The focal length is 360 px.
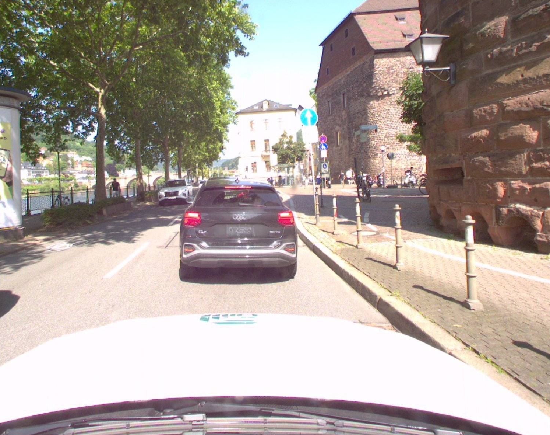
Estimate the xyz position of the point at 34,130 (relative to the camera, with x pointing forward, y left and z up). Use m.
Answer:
(18.59, 14.06, 4.92)

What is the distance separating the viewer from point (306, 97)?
1104cm

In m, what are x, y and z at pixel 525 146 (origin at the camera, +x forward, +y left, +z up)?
(5.90, -3.69, 1.09)

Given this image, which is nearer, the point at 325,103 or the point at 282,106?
the point at 325,103

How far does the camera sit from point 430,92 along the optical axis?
7.90 meters

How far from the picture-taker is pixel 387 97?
3943 centimetres

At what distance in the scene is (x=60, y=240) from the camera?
9580 millimetres

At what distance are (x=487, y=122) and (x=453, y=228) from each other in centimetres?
235

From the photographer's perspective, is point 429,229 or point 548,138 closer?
point 548,138

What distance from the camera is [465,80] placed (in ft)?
21.9

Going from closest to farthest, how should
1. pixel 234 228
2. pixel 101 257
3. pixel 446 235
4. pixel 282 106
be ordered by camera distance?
pixel 234 228 → pixel 101 257 → pixel 446 235 → pixel 282 106

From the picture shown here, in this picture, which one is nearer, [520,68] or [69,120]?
[520,68]

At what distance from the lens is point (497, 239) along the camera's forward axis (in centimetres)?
662

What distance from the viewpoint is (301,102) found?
11006 mm

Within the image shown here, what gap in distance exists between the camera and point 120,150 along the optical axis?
117ft

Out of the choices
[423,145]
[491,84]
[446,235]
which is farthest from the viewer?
[423,145]

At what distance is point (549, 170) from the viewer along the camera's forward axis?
5695 millimetres

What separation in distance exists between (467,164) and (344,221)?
3.87 metres

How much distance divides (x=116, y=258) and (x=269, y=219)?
362 cm

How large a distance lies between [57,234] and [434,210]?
1072 cm

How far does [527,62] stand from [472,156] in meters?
1.61

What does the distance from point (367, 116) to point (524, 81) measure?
122 ft

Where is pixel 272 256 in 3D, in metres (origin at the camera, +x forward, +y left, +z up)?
(5.18, 0.08, -0.52)
